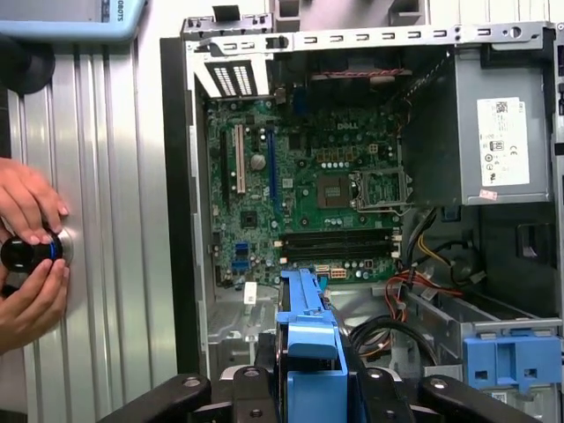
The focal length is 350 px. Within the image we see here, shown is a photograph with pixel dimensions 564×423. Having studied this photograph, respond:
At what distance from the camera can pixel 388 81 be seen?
1.128 ft

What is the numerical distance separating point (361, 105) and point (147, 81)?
11.32 inches

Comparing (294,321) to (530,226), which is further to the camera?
(530,226)

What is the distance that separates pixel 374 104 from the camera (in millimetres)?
435

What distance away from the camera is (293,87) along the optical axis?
394 mm

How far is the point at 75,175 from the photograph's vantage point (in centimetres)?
47.1

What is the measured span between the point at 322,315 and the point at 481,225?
0.388 m

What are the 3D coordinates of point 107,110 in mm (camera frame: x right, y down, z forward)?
(-238, -143, 470)

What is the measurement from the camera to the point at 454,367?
30.7 centimetres

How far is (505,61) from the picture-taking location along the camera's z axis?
30.1 cm

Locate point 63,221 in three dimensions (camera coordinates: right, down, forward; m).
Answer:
(-0.297, 0.008, 0.470)

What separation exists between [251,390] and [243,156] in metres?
0.369

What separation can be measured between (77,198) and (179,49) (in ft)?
0.938

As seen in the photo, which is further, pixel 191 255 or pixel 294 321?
pixel 191 255

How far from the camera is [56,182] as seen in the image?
472 millimetres

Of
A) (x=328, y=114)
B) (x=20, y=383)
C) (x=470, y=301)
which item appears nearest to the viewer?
(x=470, y=301)

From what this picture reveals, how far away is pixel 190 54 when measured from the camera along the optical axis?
0.300 metres

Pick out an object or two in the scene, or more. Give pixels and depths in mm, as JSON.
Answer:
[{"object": "disk", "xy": [308, 345], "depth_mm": 121}, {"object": "motherboard", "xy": [308, 195], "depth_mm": 449}, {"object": "grey box", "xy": [493, 132], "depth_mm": 309}, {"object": "blue handle", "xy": [511, 361], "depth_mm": 301}, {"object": "small black knob", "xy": [26, 251], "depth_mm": 423}]
